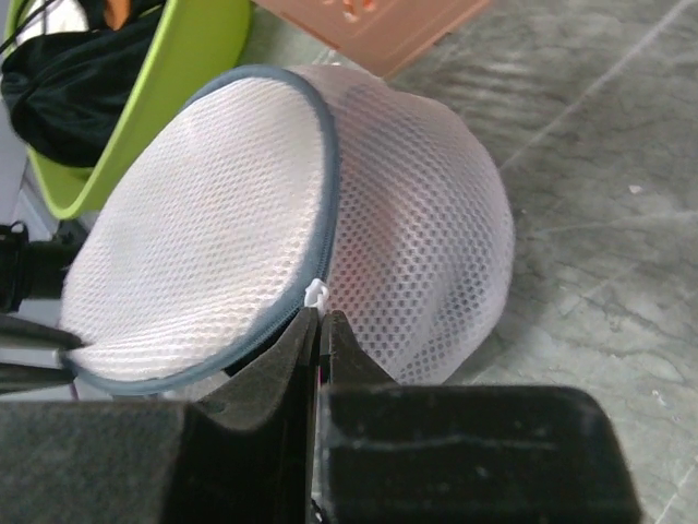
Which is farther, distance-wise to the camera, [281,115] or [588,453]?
[281,115]

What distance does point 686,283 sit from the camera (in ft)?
0.630

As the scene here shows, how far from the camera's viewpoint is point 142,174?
0.237 meters

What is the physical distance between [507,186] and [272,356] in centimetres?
18.0

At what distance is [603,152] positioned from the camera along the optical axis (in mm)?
214

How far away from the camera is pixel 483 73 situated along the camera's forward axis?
0.829ft

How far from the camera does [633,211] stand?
0.205 metres

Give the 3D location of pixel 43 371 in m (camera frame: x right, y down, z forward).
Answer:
(-0.120, 0.043, 0.182)

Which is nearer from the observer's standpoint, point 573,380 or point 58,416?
point 58,416

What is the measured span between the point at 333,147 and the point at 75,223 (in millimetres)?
499

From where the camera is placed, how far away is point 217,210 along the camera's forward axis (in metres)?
0.198

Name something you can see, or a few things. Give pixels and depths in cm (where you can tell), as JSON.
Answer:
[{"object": "mesh", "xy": [384, 235]}, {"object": "bag", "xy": [231, 240], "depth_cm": 18.6}]

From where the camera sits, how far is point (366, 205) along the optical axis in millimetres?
175

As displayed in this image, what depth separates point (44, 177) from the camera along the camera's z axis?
0.439 metres

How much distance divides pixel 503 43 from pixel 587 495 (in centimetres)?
26.1

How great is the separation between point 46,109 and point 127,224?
262mm

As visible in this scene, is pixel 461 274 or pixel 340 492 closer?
pixel 340 492

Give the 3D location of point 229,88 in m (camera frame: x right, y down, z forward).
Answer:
(-0.057, -0.082, 0.222)
